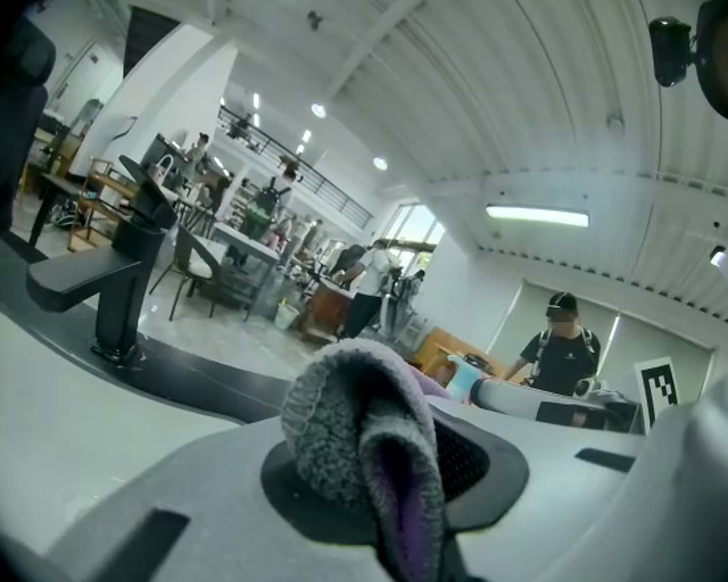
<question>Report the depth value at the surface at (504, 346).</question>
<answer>Roughly 303.7 cm from the viewpoint.</answer>
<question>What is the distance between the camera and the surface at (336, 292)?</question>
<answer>Maybe 241.9 cm.</answer>
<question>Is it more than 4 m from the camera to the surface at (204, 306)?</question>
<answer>No</answer>
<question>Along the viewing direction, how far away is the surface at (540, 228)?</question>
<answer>Looks like 220.6 cm.</answer>
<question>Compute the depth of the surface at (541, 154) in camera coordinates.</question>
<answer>The depth is 129.5 cm.</answer>
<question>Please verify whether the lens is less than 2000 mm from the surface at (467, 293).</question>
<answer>No</answer>
